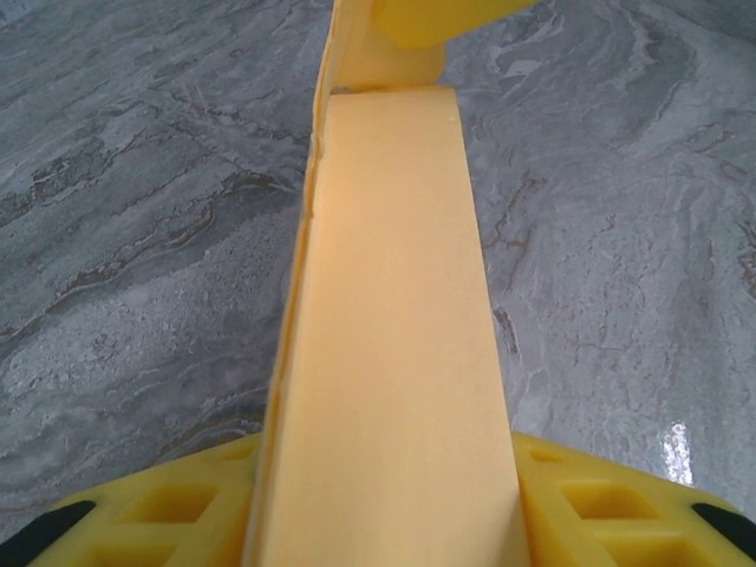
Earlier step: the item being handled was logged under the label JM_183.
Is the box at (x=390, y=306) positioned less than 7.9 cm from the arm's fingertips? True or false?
true
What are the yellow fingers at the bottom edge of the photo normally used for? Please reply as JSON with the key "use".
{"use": "gripping and holding objects"}
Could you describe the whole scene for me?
A long, pale orange-yellow object with a smooth face stands out in the middle, between two yellow gripper fingers with dark tips. Behind it is a glossy grey surface with wavy, stone-like veining and a bright reflection towards the lower right.
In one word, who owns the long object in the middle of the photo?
Unknown
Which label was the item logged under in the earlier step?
It was JM_183.
